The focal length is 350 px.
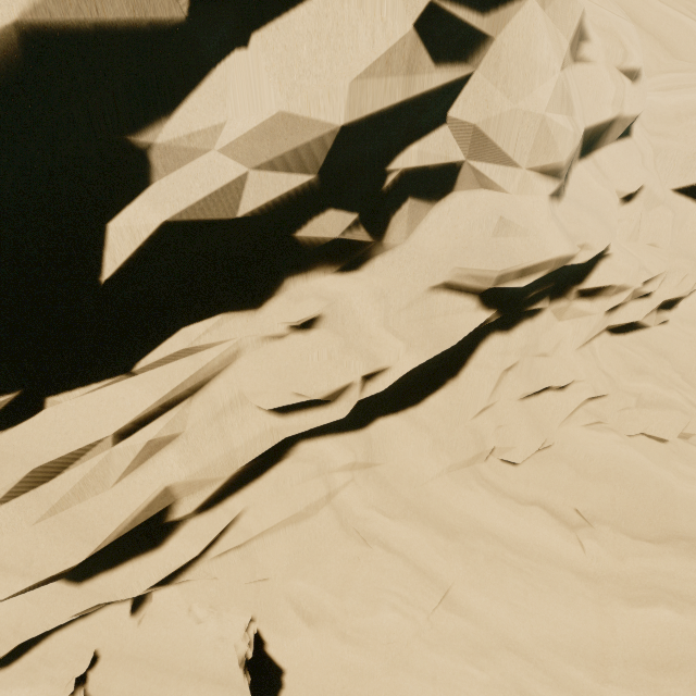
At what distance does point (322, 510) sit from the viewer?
7762mm

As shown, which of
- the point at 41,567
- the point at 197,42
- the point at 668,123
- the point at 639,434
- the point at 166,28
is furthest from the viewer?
the point at 639,434

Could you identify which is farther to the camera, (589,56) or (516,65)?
(589,56)

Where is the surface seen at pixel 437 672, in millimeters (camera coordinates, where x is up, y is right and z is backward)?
(-6960, 1924, -7461)

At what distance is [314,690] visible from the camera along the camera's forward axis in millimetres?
7852

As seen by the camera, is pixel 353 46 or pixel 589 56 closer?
pixel 353 46

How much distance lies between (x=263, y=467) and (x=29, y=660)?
644 cm

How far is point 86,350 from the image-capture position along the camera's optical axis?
15.1 feet

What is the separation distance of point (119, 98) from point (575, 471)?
11609 mm

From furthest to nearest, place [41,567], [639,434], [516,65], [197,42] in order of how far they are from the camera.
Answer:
[639,434]
[41,567]
[516,65]
[197,42]

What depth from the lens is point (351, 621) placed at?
24.6 ft

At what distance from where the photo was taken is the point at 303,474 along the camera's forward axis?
7230 millimetres

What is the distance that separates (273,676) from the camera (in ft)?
26.2

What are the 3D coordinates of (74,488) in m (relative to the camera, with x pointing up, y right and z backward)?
(-2.02, -3.92, -4.99)

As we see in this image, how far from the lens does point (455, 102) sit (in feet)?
14.6

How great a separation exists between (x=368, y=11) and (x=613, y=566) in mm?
12060

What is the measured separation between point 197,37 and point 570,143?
5.29m

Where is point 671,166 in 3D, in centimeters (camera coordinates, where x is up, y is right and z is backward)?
(418, 747, -804)

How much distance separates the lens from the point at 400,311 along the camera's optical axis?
582 centimetres

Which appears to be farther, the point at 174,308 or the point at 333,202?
the point at 174,308

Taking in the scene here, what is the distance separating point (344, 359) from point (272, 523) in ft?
13.1

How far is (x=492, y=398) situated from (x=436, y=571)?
4.21 meters

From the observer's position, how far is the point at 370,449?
7.77 m
